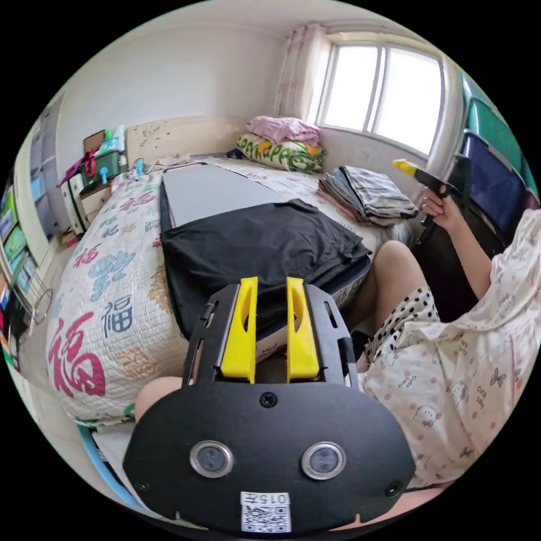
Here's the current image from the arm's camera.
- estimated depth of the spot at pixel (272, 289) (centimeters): 36.5
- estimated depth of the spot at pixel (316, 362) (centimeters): 6.4
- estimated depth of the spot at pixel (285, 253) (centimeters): 49.2
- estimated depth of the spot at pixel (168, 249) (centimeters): 44.6
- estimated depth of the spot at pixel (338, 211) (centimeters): 90.5
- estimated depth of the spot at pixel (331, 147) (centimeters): 167.5
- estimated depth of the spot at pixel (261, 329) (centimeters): 32.7
